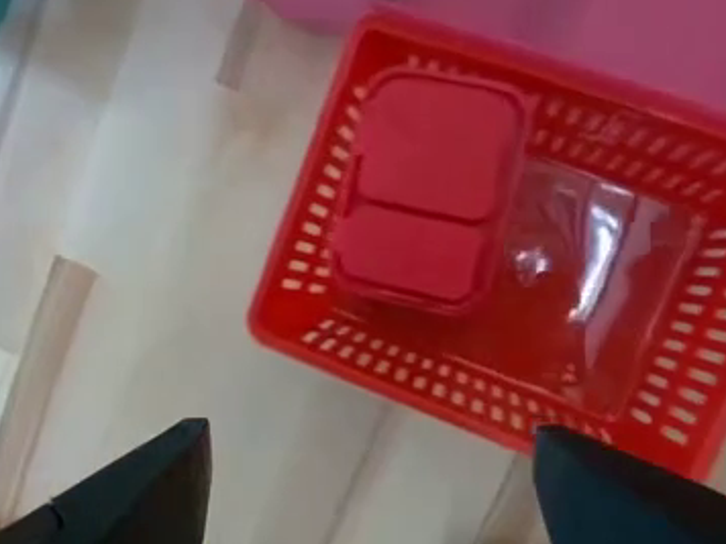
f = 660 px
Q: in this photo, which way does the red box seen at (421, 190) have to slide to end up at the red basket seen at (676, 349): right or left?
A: right
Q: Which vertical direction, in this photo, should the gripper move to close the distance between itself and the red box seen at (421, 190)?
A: up
